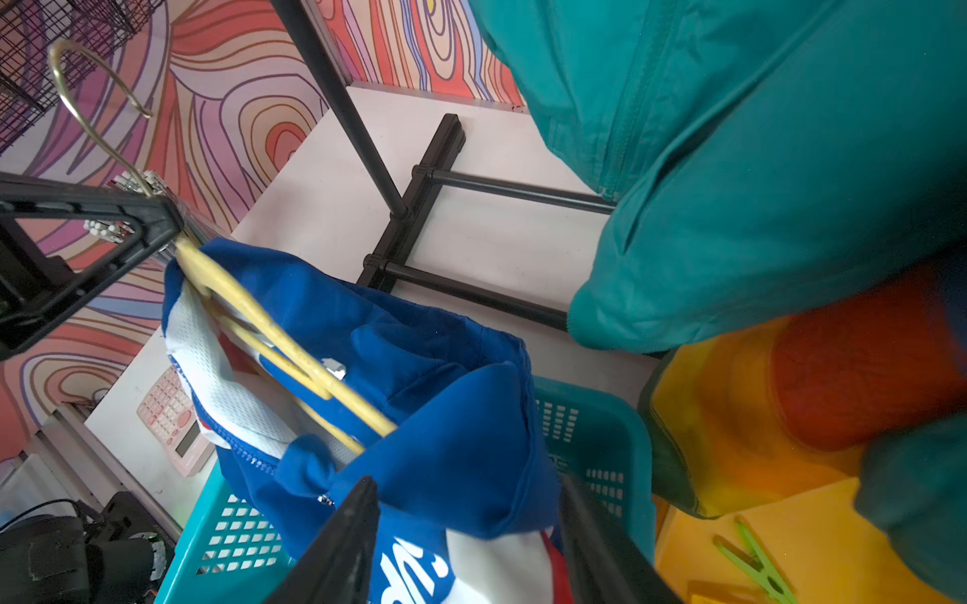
1. Determine if the end effector, advanced 4 centimeters along its pointing direction, would still be short of the green clothespin near 763,573. (yes/no)
yes
2. does the gripper need to shift right to line up with the green clothespin near 763,573
(yes/no)
yes
3. Looking at this wrist-camera photo, should the end effector go up or down to be pointed right at the green clothespin near 763,573?
down
